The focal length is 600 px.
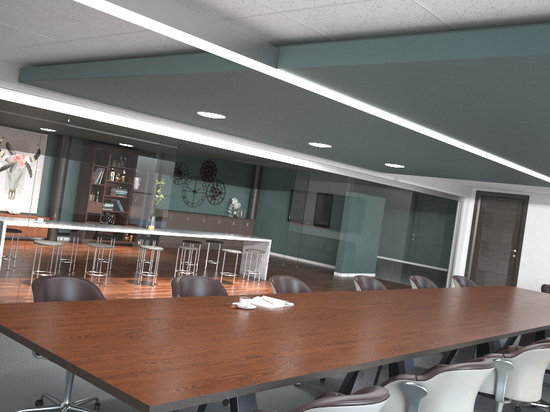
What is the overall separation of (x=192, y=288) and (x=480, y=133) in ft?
7.47

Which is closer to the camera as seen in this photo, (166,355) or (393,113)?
(166,355)

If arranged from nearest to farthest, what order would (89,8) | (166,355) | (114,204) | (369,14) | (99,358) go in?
(99,358)
(166,355)
(369,14)
(89,8)
(114,204)

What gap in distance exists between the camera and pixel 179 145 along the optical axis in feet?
31.8

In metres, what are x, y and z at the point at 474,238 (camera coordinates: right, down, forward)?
(3.95, 0.65, 11.76)

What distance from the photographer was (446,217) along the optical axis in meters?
11.3

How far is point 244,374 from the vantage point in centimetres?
222

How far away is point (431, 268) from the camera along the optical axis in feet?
36.4

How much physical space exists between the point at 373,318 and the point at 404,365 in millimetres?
463

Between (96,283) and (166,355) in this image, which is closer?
(166,355)

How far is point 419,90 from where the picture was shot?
3068 millimetres

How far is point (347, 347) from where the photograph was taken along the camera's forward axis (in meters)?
2.90

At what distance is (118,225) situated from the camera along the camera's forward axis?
598cm

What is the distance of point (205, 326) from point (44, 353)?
0.88m

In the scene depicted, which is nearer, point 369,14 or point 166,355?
point 166,355

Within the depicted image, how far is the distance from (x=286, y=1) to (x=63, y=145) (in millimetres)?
3565

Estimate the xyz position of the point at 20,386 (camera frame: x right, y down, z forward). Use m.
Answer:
(-1.58, 1.12, 3.75)

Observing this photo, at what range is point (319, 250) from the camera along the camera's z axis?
847cm

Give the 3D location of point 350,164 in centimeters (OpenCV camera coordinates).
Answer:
(107, -59, 852)

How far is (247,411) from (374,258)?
6969 millimetres

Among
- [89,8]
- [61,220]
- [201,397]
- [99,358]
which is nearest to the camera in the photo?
[201,397]

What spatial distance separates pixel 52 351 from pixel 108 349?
21cm

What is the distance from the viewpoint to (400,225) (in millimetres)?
10080
